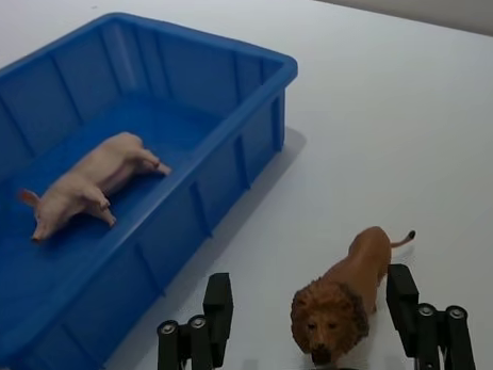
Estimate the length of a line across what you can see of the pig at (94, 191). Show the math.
Physical span ≈ 8.3 cm
Edges: (36, 226), (154, 156)
Apparent span = √((154 - 36)² + (226 - 156)²) = 137 px
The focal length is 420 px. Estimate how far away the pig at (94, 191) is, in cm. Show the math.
Depth = focal length × physical span / apparent span = 420 × 8.3 / 137 = 25.4 cm
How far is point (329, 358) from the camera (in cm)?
15.6
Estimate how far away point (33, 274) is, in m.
0.249
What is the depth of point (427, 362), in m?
0.133
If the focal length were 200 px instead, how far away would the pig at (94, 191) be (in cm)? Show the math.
Depth = focal length × physical span / apparent span = 200 × 8.3 / 137 = 12.1 cm
